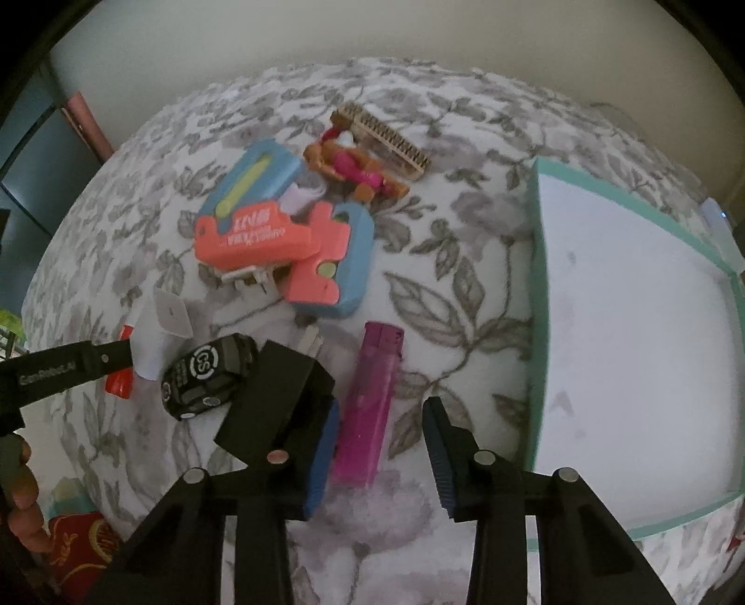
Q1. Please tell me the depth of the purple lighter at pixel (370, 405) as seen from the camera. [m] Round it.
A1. Approximately 0.13 m

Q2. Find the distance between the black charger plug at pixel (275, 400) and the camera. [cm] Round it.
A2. Approximately 10 cm

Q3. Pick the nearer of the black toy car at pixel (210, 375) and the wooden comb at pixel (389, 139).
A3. The black toy car

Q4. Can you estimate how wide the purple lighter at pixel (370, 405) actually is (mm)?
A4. Approximately 20 mm

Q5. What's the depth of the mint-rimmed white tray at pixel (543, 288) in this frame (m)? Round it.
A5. Approximately 0.13 m

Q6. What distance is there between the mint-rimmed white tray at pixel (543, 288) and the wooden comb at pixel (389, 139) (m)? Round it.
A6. Approximately 0.14 m

